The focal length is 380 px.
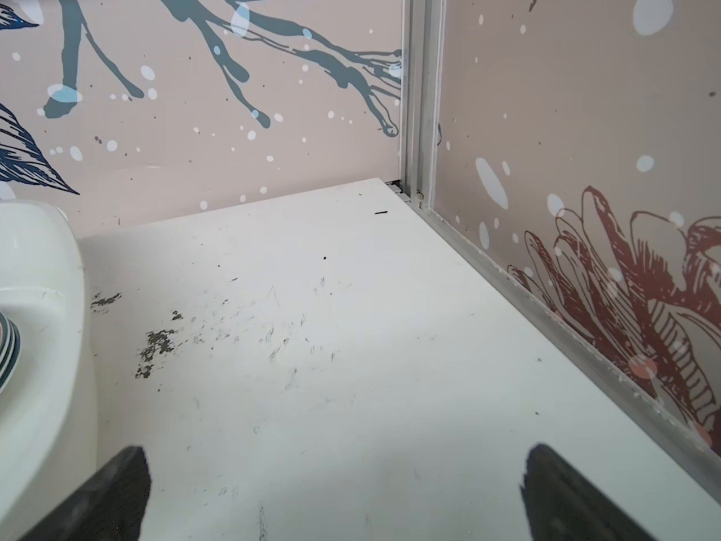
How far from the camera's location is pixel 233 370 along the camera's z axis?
0.269 meters

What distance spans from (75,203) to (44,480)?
39.4 centimetres

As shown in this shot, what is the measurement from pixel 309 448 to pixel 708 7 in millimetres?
309

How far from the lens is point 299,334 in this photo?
11.74 inches

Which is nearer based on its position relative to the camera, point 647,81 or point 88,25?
point 647,81

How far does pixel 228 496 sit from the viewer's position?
0.205m

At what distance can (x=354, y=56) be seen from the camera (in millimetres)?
455

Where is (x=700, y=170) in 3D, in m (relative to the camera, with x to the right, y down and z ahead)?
(0.195, -0.055, 0.230)

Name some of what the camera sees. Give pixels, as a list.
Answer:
- bin wall [53,323]

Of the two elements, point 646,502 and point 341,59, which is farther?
point 341,59

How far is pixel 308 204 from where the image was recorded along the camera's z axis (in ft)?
1.550

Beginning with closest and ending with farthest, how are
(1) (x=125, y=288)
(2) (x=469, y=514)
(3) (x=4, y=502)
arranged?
(3) (x=4, y=502), (2) (x=469, y=514), (1) (x=125, y=288)

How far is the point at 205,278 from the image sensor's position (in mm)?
358

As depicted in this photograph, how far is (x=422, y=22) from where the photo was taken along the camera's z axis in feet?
1.436

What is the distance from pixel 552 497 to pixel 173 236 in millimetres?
430

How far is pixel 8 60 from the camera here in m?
0.345

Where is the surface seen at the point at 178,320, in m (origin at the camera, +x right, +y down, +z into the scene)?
(-0.152, 0.039, 0.310)

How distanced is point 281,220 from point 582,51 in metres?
0.317
